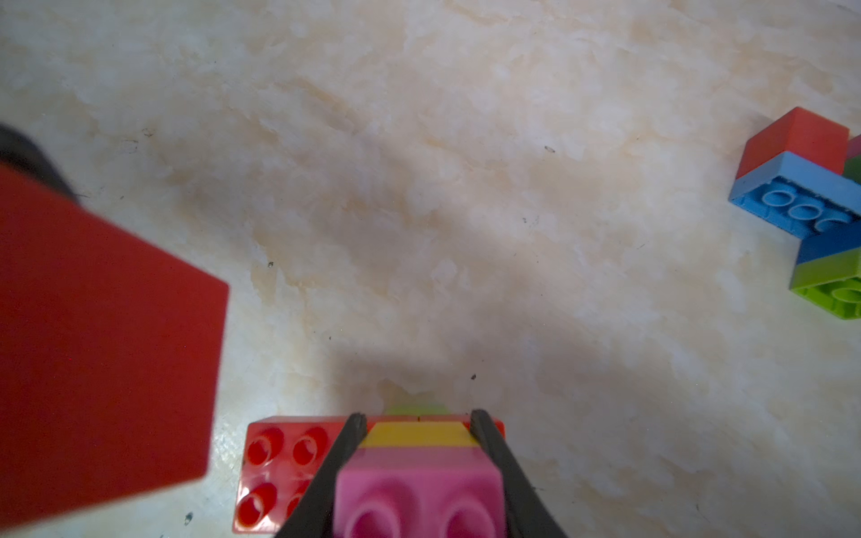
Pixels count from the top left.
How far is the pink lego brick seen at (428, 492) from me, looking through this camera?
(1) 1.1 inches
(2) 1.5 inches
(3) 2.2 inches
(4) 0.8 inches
3
